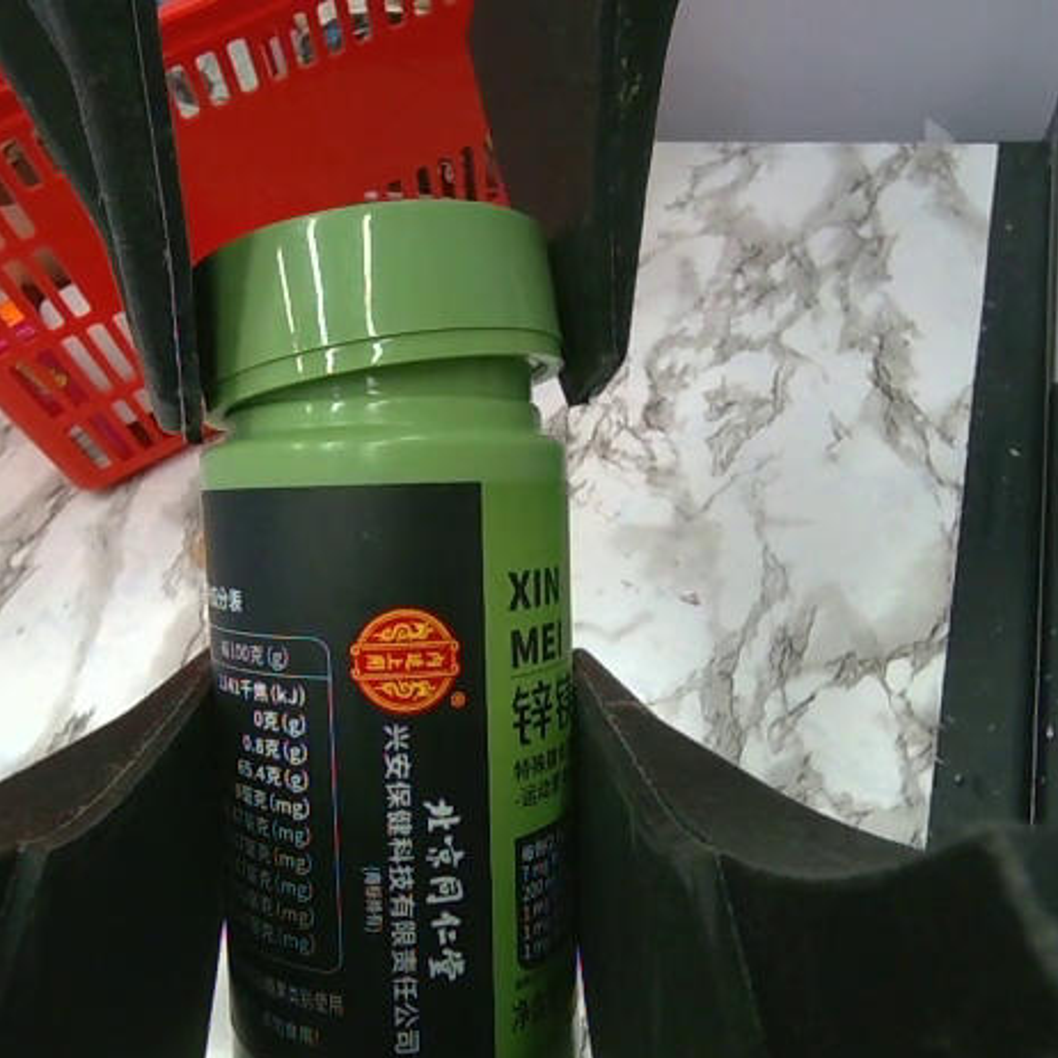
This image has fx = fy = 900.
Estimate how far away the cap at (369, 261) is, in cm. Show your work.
Physical span ≈ 1.8 cm
Opposite edges: (361, 205), (384, 366)
Span in pixels = √((384 − 361)² + (366 − 205)²) = 163 px
Depth = focal length × physical span / span in pixels = 900 × 1.8 / 163 = 9.9 cm
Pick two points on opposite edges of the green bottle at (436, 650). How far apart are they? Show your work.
Physical span ≈ 4.4 cm
Opposite edges: (213, 657), (568, 646)
Span in pixels = √((568 − 213)² + (657 − 646)²) = 355 px
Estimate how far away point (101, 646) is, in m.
0.477
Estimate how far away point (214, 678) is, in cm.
12.6
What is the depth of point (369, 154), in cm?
48.1
